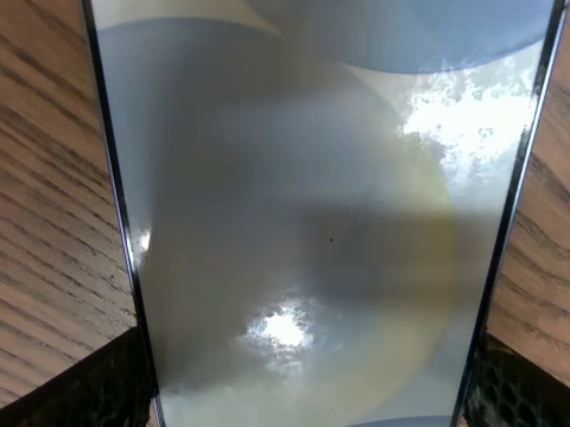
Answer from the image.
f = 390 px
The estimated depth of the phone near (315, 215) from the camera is 7cm.
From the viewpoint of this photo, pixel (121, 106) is 7cm away.
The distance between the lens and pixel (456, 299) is 8cm.
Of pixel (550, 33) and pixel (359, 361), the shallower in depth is pixel (550, 33).
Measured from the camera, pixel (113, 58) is 7cm away.
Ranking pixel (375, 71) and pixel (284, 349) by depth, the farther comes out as pixel (284, 349).
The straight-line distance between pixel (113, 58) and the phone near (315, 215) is 5cm.
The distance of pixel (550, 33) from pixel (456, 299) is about 5cm.
